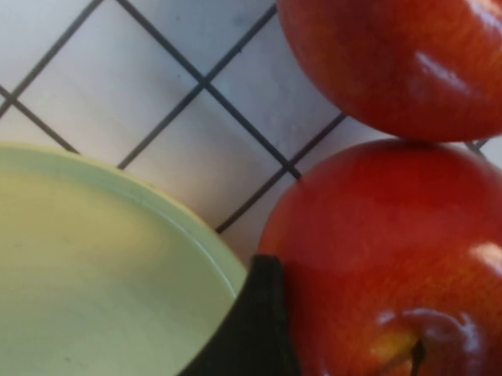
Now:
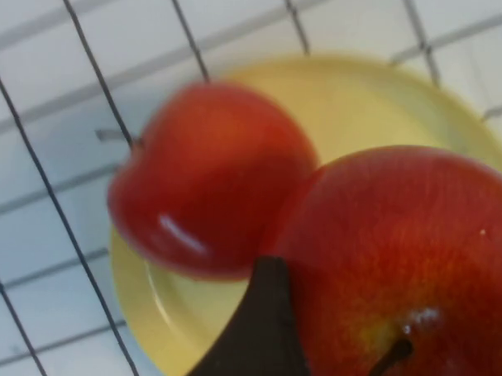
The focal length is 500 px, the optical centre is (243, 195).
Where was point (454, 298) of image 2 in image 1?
moved
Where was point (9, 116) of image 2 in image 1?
out of view
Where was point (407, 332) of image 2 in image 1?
moved
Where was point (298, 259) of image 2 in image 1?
on the gripper
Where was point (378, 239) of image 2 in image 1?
moved
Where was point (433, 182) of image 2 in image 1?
moved
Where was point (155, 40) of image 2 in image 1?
out of view
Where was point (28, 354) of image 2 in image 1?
out of view
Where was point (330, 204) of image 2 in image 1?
moved
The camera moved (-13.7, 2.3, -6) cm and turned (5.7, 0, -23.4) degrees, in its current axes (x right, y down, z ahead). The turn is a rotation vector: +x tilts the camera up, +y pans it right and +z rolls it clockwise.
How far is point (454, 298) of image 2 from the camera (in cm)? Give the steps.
Match in image 1: it moved, so can't triangulate
Depth by eye ≈ 9.2 cm
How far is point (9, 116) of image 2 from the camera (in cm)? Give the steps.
Match in image 1: out of view, so can't triangulate
Depth by eye ≈ 25.4 cm
